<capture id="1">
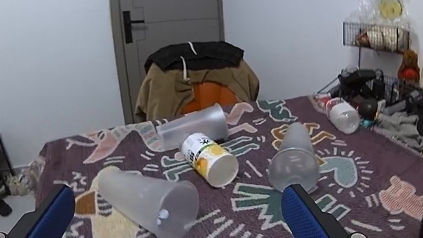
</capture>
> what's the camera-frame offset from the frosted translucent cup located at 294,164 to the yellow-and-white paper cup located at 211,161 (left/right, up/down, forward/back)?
left by 13.1 cm / up by 0.4 cm / forward by 3.8 cm
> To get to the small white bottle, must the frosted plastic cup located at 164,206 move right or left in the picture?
right
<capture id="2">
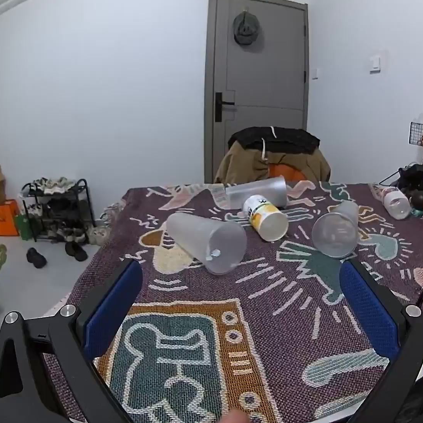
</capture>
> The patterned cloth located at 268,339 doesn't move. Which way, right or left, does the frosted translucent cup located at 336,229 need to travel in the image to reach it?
left
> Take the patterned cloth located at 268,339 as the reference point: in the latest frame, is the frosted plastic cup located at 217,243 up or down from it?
up
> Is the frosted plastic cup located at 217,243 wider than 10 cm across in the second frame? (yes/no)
no
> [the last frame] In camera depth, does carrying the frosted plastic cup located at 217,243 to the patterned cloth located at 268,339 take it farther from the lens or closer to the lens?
closer
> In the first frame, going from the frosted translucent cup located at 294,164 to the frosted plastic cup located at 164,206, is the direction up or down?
down
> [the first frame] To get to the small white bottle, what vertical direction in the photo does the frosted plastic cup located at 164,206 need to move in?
up
